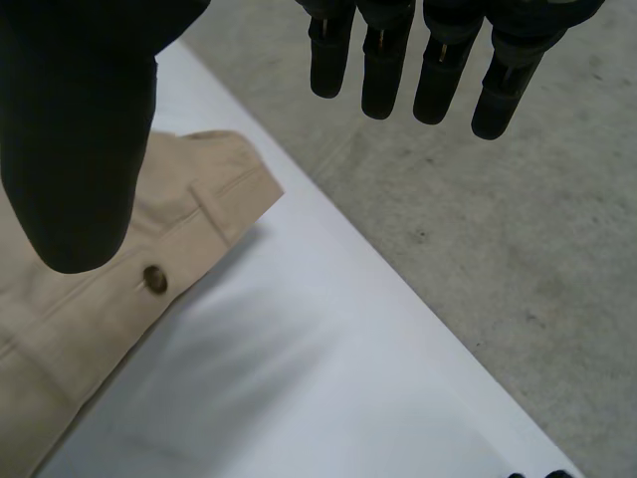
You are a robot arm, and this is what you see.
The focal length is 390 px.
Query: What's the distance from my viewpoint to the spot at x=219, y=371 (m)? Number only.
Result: 0.399
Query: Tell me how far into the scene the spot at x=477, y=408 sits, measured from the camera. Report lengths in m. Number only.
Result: 0.530
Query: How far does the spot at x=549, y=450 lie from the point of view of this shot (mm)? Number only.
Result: 567
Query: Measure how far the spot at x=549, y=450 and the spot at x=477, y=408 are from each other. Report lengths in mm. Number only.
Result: 149
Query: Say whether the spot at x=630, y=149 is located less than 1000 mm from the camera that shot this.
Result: Yes.
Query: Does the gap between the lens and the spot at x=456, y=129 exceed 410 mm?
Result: Yes.
